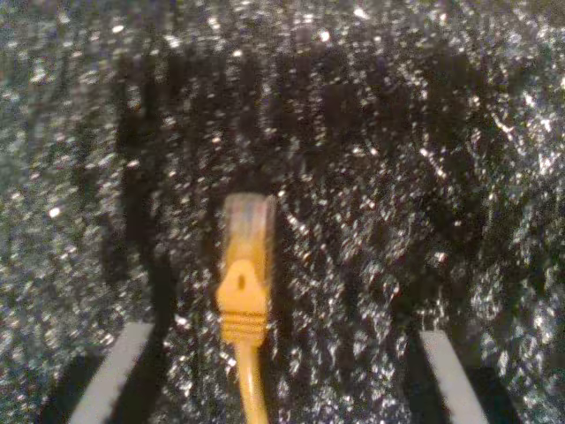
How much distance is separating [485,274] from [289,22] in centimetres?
8.5

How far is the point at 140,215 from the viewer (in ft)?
0.467

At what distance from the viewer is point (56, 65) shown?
0.128 m

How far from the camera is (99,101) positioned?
0.425 feet

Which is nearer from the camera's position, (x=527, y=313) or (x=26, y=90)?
(x=26, y=90)

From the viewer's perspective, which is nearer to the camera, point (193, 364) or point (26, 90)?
point (26, 90)

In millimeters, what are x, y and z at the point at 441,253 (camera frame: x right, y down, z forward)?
(41, 12, 146)

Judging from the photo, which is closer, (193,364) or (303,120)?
(303,120)

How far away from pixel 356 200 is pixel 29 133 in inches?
3.30

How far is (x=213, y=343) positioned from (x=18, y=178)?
6.9 cm

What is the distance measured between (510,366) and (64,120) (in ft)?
0.466

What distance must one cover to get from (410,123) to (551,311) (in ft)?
0.230

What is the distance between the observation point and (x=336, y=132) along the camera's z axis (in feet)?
0.442

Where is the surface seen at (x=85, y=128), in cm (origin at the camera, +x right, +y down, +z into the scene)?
(-5.0, -2.0, 13.2)

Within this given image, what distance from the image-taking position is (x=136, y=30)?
126 millimetres

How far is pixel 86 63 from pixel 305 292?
81 mm

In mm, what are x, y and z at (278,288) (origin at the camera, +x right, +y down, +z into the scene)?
(-3, 22, 150)

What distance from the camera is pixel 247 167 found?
137mm

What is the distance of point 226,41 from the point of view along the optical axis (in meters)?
0.127

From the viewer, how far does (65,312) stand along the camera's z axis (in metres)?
0.151

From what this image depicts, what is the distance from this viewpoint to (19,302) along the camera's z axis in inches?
5.88
